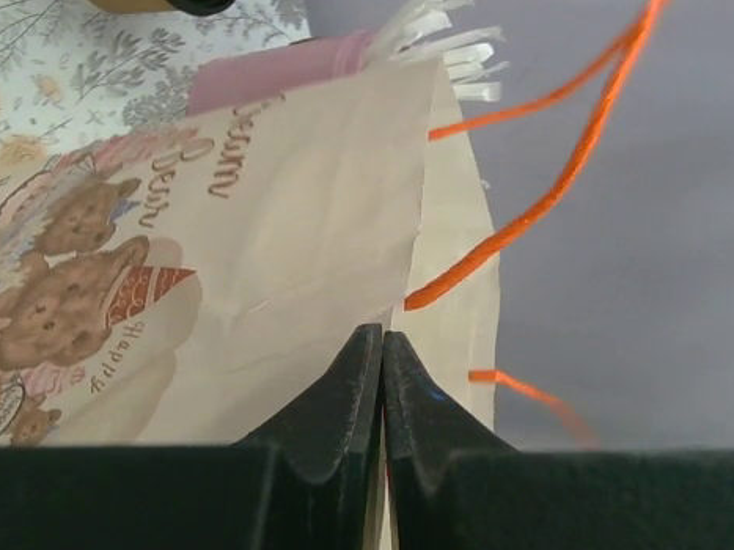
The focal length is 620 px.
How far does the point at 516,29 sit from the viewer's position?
22.36 inches

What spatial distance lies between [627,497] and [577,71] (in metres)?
0.596

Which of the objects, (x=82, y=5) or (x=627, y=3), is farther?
(x=627, y=3)

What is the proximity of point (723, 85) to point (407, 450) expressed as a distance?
0.560 meters

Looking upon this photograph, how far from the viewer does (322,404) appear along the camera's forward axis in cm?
9.5

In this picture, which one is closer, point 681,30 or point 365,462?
point 365,462

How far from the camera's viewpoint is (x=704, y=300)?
2.004ft

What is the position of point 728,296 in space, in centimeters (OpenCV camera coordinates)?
(36.0, 2.1, 59.7)

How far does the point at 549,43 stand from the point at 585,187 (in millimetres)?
146

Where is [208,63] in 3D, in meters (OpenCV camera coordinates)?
(-0.127, -0.170, 0.496)

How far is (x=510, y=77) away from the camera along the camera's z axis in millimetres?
593

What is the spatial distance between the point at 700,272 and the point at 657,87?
19.1cm

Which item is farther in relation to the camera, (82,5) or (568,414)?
(568,414)

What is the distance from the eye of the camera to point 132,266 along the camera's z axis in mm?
204

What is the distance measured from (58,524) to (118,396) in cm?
15.3

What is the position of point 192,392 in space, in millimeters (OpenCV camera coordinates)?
(-46, 31, 166)

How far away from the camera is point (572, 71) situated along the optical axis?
1.848 feet

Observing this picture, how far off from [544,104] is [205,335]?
49.9cm

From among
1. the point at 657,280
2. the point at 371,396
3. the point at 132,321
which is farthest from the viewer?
the point at 657,280

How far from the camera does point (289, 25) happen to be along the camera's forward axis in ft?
1.918

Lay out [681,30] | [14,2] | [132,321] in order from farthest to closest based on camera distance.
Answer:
[681,30] → [14,2] → [132,321]

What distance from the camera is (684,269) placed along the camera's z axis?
1.983 ft

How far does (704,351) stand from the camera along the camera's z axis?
2.089 feet
